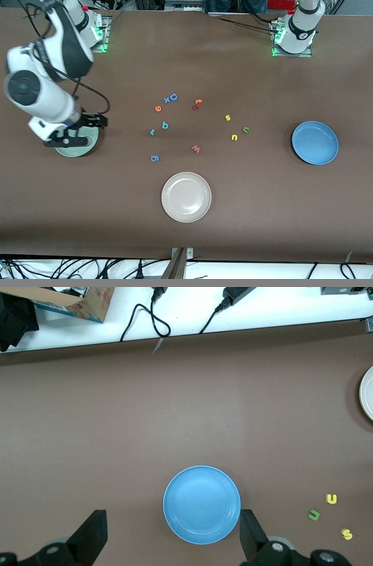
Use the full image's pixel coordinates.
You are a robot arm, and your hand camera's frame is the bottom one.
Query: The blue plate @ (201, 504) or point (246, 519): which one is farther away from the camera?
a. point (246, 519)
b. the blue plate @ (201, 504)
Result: b
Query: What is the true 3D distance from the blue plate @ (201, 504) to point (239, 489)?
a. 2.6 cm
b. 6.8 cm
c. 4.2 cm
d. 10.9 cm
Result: d
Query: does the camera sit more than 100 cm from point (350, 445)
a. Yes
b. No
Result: b
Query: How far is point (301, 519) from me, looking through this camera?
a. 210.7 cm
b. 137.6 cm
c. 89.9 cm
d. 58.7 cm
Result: d
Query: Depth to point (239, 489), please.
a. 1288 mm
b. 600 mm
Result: b
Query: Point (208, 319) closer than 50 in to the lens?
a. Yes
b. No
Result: a
